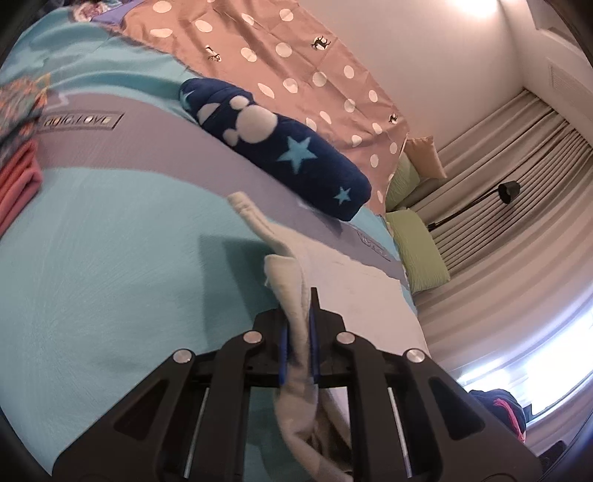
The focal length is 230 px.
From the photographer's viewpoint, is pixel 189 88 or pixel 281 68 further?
pixel 281 68

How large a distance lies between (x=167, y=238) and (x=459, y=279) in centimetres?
152.1

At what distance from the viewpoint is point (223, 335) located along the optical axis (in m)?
0.13

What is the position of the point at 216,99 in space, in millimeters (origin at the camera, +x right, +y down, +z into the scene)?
(-125, -210, 293)

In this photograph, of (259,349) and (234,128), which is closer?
(259,349)

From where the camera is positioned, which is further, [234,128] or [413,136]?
[413,136]

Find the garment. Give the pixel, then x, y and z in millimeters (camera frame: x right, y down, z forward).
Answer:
(285, 278), at (-6, 22, 115)

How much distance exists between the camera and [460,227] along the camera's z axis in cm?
122.4

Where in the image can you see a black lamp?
(508, 191)

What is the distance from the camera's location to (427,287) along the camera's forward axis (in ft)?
3.57

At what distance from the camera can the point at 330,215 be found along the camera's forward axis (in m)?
0.38

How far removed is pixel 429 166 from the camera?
130.5cm

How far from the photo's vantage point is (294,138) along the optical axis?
12.52 inches

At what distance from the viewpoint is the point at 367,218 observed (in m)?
0.82

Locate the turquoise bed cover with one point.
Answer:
[111, 260]

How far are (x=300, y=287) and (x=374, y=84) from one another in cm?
123.8

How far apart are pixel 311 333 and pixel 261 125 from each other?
0.995ft

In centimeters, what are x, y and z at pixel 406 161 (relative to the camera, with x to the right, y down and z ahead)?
(68.7, -46.7, 127.4)

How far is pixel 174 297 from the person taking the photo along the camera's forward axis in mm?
124

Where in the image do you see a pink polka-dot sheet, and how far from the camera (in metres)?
[297,63], 0.715 metres

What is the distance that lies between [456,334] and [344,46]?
169.4 cm
